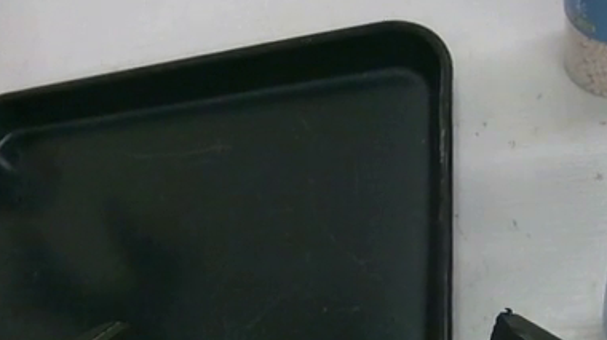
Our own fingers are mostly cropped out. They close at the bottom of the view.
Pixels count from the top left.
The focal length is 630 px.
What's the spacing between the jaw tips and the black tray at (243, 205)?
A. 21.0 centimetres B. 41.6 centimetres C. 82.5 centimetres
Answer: A
